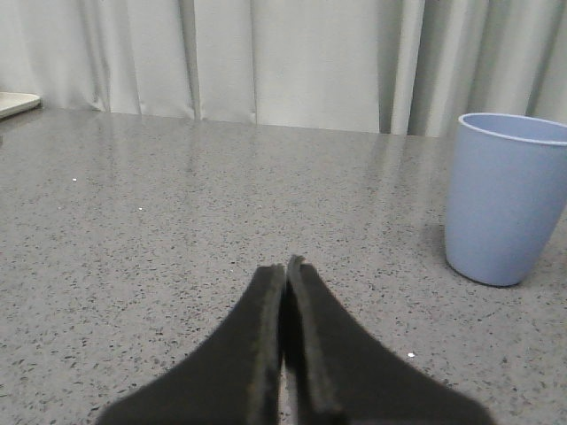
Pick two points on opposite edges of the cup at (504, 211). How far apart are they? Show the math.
Actual size ≈ 12.1 cm
Opposite edges: (493, 285), (519, 116)
Size in the image = √((519 - 493)² + (285 - 116)²) = 171 px
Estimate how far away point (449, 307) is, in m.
0.273
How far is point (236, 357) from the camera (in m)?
0.070
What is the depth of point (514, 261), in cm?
28.6
